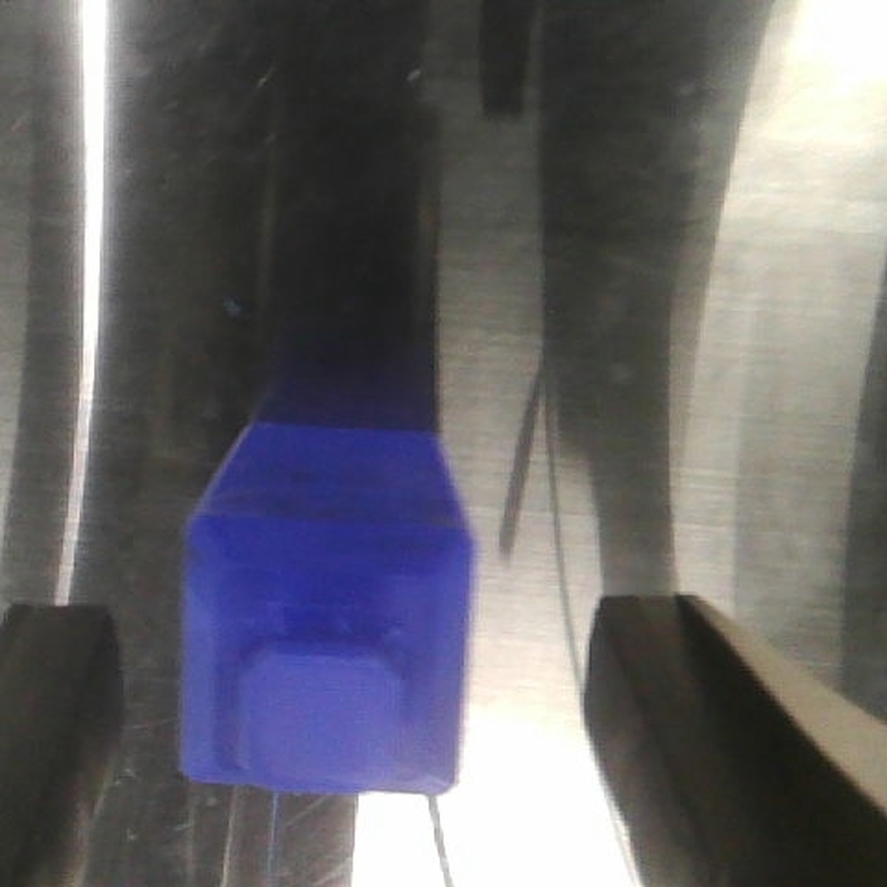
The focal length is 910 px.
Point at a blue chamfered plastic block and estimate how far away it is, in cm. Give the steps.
Location: (331, 549)
Endpoints: (185, 602), (465, 617)
Size in pixels = sqrt((465 - 185)^2 + (617 - 602)^2) = 280 px
Real size: about 4.2 cm
Depth = focal length * real size / size in pixels = 910 * 4.2 / 280 = 13.7 cm
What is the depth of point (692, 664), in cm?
9.5
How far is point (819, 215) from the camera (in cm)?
18.9
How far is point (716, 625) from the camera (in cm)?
9.9
